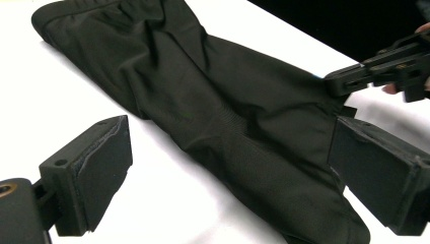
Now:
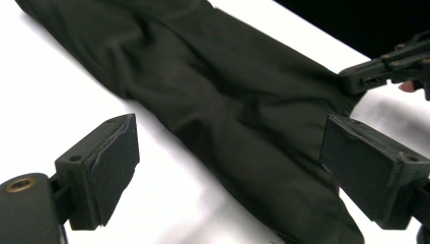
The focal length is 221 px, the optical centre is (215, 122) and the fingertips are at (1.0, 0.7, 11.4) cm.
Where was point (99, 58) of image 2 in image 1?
[116, 80]
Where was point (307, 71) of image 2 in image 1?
[296, 79]
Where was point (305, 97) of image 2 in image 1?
[297, 102]
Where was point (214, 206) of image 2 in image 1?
[221, 210]
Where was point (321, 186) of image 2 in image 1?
[326, 188]
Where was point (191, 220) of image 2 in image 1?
[196, 225]
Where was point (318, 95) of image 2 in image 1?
[308, 99]
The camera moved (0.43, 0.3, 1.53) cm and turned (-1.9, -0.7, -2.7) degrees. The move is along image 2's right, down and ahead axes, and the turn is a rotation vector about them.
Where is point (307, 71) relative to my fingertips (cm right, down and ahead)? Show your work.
Match in image 1: (296, 79)
Lens distortion: small
With the camera's turn undone = (296, 79) rotated by (1.9, 0.7, 2.7) degrees = (302, 75)
Disparity in x = 302 - 307 = -5 px, too small to triangulate
Estimated depth: about 25.4 cm
Right of the camera = (x - centre x) * depth / focal length = (307 - 215) * 25.4 / 221 = 10.6 cm
Down from the camera = (y - centre y) * depth / focal length = (71 - 122) * 25.4 / 221 = -5.9 cm
Offset = (right, down, depth) - fingertips = (10.6, -5.9, 25.4) - (1.0, 0.7, 11.4) = (9.6, -6.6, 14.0) cm
Is that point where the fingertips would close? no
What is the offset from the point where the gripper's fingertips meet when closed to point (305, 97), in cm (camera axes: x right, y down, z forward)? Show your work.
Match in image 1: (297, 102)
Lens distortion: small
With the camera's turn undone = (297, 102) rotated by (1.9, 0.7, 2.7) degrees = (301, 98)
Disparity in x = 301 - 305 = -4 px, too small to triangulate
Estimated depth: about 24.2 cm
Right of the camera: about 10.0 cm
Down from the camera: about -2.8 cm
Offset = (right, down, depth) - fingertips = (10.0, -2.8, 24.2) - (1.0, 0.7, 11.4) = (9.0, -3.5, 12.8) cm
Is that point where the fingertips would close? no
